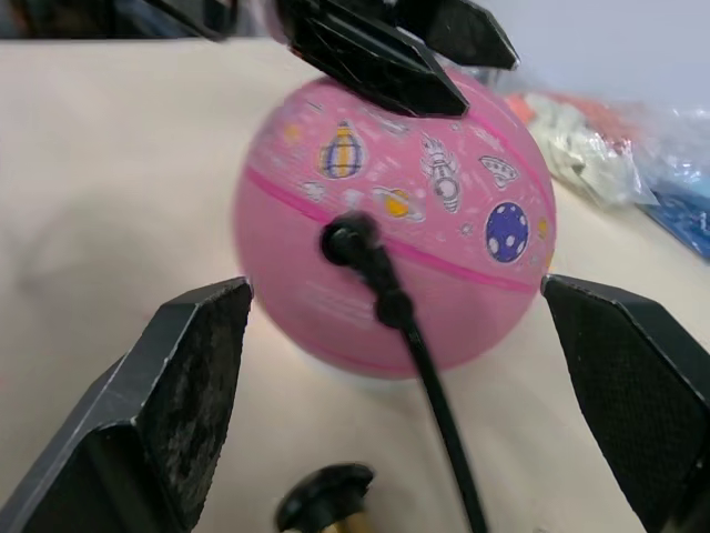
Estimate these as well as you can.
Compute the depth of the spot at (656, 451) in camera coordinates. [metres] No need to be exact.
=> The camera is 0.07 m from the spot at (656, 451).
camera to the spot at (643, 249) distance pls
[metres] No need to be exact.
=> 0.46 m, roughly.
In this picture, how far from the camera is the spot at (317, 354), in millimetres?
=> Roughly 227 mm.
